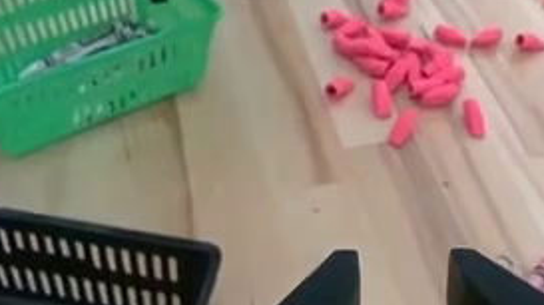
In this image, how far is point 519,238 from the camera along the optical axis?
13.40 inches

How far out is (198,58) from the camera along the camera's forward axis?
414mm

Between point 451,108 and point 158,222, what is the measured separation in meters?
0.198

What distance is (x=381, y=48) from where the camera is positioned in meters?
0.436

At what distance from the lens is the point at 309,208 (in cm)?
35.7

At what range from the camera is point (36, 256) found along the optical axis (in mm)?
297

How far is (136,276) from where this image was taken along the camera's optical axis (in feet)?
0.958

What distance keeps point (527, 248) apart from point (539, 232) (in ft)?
0.045

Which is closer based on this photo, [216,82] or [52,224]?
[52,224]

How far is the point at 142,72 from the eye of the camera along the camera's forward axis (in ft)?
1.310

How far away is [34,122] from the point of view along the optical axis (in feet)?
1.243

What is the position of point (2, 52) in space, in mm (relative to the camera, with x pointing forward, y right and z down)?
(438, -171, -64)

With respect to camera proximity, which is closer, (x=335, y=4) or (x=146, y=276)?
(x=146, y=276)

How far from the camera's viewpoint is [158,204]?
361 millimetres

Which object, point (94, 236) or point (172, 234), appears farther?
point (172, 234)

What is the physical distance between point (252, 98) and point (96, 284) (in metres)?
0.164

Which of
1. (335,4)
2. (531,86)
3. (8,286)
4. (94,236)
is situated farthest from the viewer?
(335,4)

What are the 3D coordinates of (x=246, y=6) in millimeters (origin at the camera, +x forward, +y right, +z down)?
(490, -18, -108)

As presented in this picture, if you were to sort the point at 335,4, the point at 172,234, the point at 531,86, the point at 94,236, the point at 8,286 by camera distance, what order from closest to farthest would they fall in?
the point at 94,236 → the point at 8,286 → the point at 172,234 → the point at 531,86 → the point at 335,4

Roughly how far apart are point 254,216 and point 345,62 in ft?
0.479

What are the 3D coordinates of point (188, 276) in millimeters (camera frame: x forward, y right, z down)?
(284, -35, 53)

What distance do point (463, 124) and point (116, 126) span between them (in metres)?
0.214

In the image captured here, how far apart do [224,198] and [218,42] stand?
142mm
